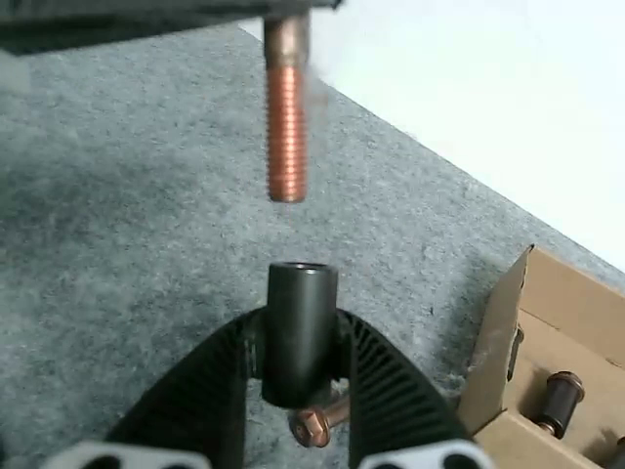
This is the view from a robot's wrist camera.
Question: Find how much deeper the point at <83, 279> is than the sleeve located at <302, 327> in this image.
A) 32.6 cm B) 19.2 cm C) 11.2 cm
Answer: C

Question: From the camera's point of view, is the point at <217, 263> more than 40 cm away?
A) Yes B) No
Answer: B

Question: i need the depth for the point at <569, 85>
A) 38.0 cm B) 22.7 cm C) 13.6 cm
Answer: A

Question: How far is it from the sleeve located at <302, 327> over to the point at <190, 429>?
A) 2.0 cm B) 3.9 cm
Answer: B

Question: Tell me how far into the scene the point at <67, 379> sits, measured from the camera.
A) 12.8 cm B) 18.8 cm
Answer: B

